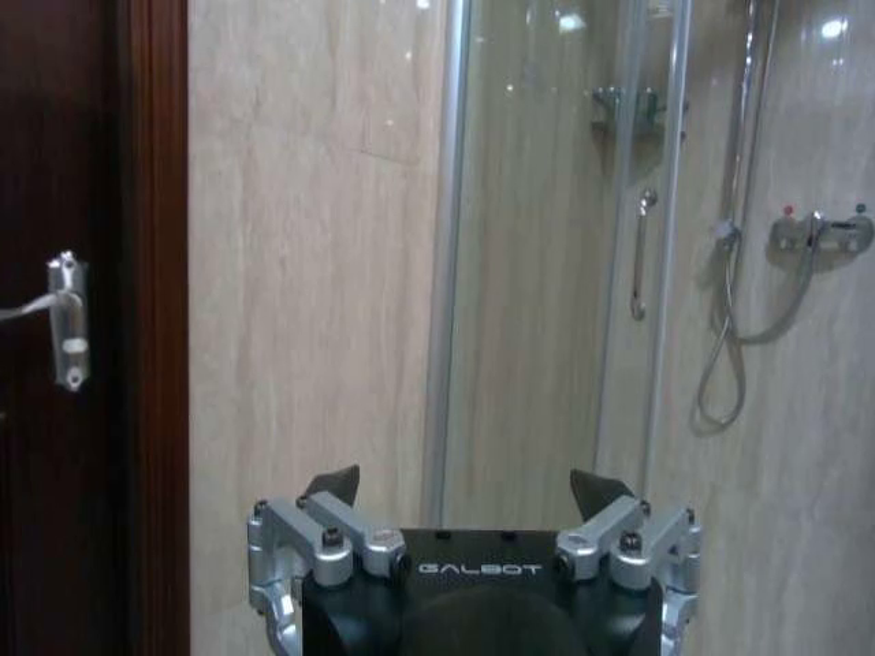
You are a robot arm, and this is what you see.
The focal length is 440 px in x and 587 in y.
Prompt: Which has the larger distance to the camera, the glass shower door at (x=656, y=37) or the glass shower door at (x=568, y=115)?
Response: The glass shower door at (x=568, y=115)

